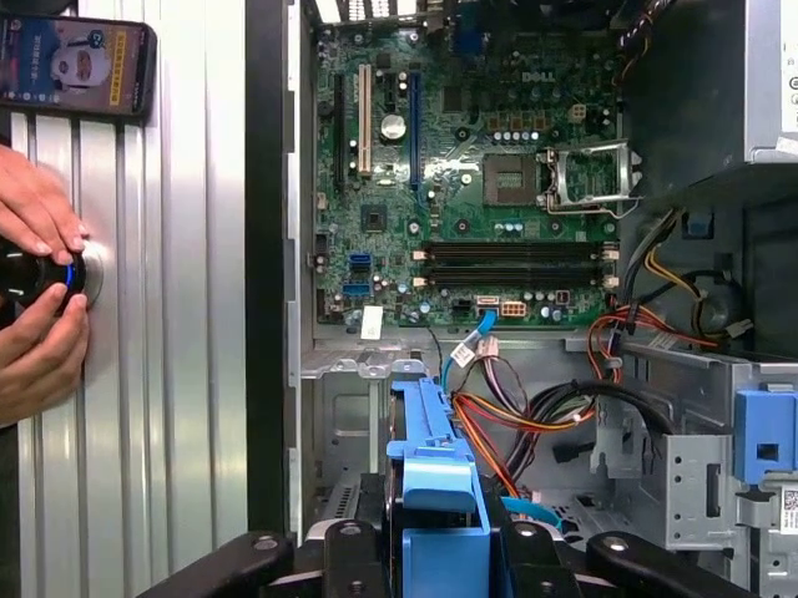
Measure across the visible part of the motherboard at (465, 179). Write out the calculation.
Actual size ≈ 22.7 cm
Endpoints: (462, 323), (469, 37)
Apparent size = √((469 - 462)² + (323 - 37)²) = 286 px
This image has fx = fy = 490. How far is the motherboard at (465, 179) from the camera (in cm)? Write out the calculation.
Depth = focal length × actual size / apparent size = 490 × 22.7 / 286 = 38.9 cm
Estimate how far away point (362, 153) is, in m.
0.390
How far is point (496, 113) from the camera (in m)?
0.398
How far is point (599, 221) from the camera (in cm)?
39.7
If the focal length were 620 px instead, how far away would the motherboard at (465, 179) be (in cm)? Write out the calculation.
Depth = focal length × actual size / apparent size = 620 × 22.7 / 286 = 49.2 cm
